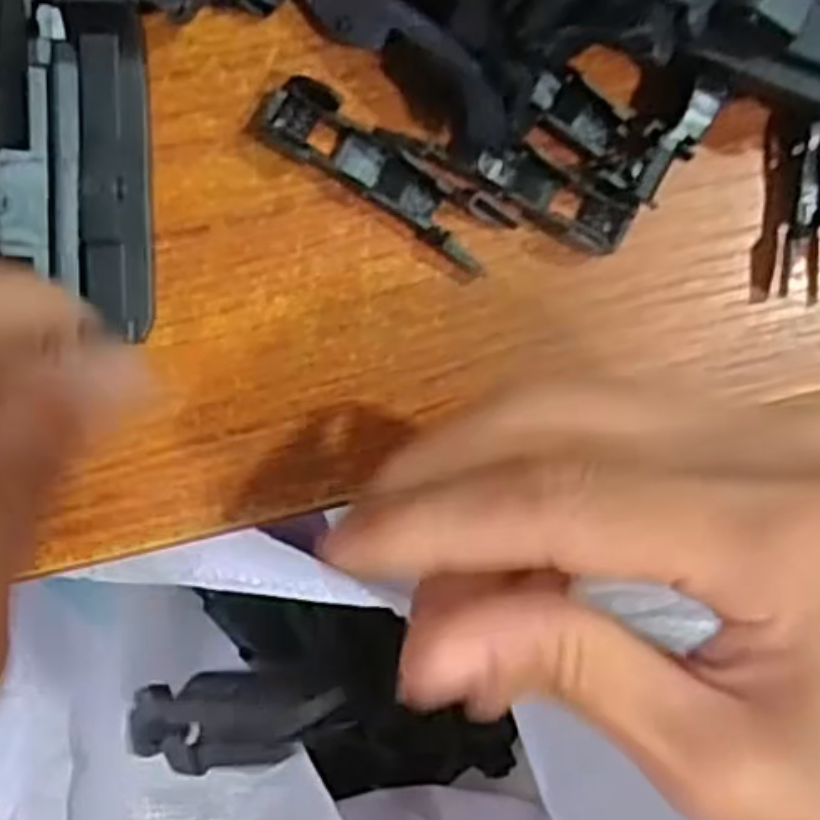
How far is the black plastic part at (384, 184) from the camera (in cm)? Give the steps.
Edge pixels: (286, 79), (516, 227)
Actual size ≈ 5.7 cm
Size in the image = √((516 - 286)² + (227 - 79)²) = 274 px
Focal length ≈ 1040 px
Depth = focal length × actual size / size in the image = 1040 × 5.7 / 274 = 21.6 cm
